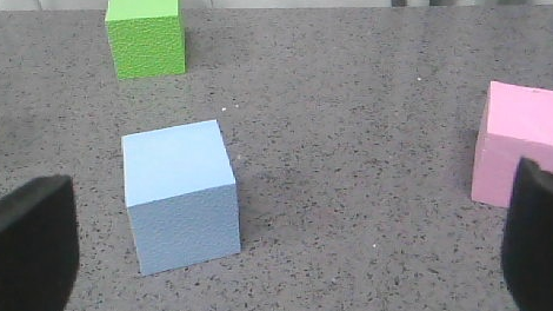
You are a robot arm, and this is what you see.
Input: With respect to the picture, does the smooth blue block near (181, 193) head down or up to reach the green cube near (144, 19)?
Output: Up
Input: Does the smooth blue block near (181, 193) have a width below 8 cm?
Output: Yes
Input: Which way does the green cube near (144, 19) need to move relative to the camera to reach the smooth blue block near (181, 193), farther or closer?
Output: Closer
